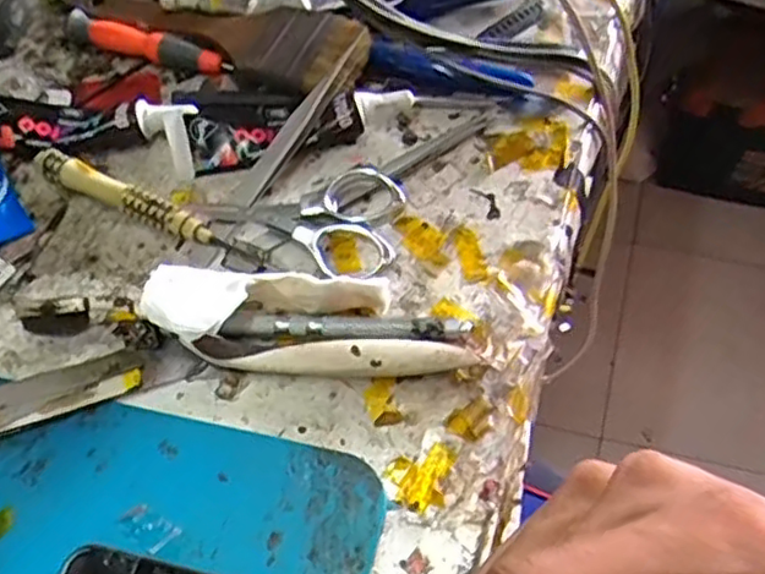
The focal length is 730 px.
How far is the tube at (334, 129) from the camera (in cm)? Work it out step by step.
Edge pixels: (189, 140), (416, 98)
Physical span across the line of sight ~ 10.5 cm
Span in the image = sqrt((416 - 189)**2 + (140 - 98)**2) = 231 px
Depth = focal length * physical span / span in the image = 730 * 10.5 / 231 = 33.2 cm
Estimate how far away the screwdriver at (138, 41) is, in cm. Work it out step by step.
Edge pixels: (66, 23), (231, 69)
Physical span across the line of sight ~ 8.5 cm
Span in the image = sqrt((231 - 66)**2 + (69 - 23)**2) = 171 px
Depth = focal length * physical span / span in the image = 730 * 8.5 / 171 = 36.3 cm
